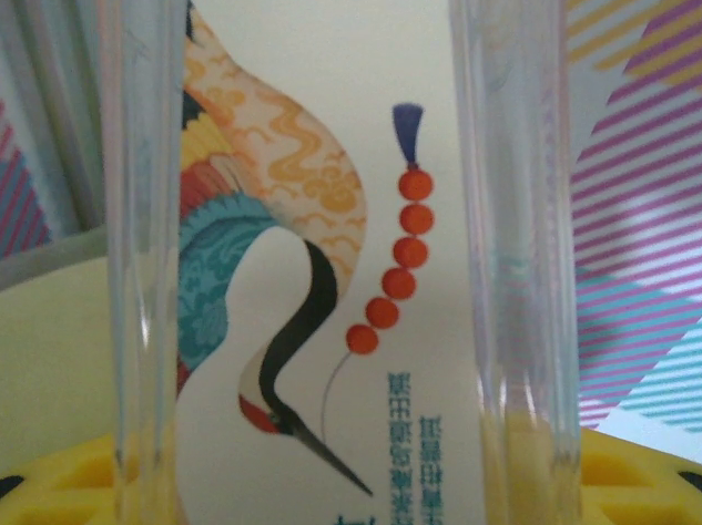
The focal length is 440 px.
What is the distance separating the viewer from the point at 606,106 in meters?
0.17

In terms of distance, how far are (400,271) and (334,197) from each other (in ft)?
0.05

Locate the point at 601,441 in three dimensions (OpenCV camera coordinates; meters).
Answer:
(0.040, 0.029, 0.070)

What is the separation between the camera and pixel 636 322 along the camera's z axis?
22.6 centimetres

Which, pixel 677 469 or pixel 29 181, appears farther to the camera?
pixel 29 181

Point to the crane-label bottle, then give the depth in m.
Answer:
(329,218), 0.067 m

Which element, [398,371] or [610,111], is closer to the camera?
[398,371]

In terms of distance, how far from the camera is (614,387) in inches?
10.02

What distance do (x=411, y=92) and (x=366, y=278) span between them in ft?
0.10

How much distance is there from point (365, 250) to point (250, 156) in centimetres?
2.3

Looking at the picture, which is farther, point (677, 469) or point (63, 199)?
point (63, 199)

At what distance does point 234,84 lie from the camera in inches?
2.66

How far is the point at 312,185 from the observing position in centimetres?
6.7

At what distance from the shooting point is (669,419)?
0.26m

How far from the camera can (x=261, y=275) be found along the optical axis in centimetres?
6.6

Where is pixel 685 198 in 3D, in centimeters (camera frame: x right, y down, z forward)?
(14.2, -2.7, 18.5)

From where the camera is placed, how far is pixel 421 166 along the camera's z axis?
0.07m
